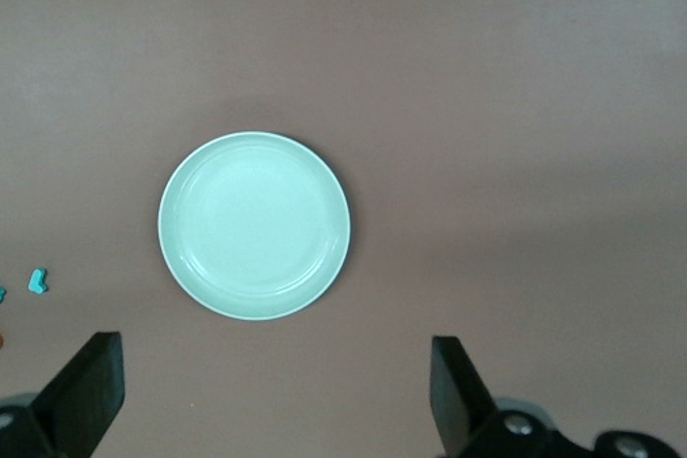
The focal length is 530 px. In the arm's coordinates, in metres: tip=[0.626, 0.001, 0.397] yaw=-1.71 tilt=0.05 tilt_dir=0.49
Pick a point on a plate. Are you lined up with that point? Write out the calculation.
Plate: at (254, 209)
Spot straight below the gripper: (314, 186)
Offset right in the image ≈ -0.065 m
Offset up in the image ≈ -0.025 m
Image right, in the arm's axes = (cos(yaw), sin(yaw)) = (cos(-1.71), sin(-1.71)) = (-0.139, -0.990)
Image up, in the arm's axes = (-sin(yaw), cos(yaw)) = (0.990, -0.139)
Move = offset right * image right + offset up * image up = -0.065 * (-0.139, -0.990) + (-0.025) * (0.990, -0.139) = (-0.016, 0.068) m
New position = tip + move = (0.626, 0.001) + (-0.016, 0.068) = (0.610, 0.069) m
Distance to move = sqrt((-0.016)^2 + 0.068^2) = 0.070 m
Lined up (within 0.02 m)? 0.070 >= 0.02, so no
